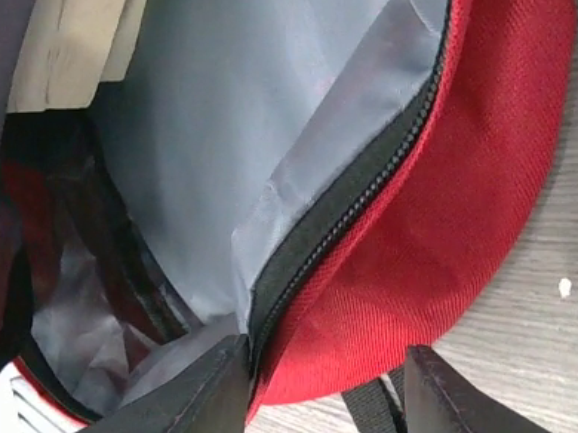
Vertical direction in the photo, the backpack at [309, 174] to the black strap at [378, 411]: down.
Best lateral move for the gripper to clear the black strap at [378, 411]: left.
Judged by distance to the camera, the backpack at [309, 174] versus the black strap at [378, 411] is closer.
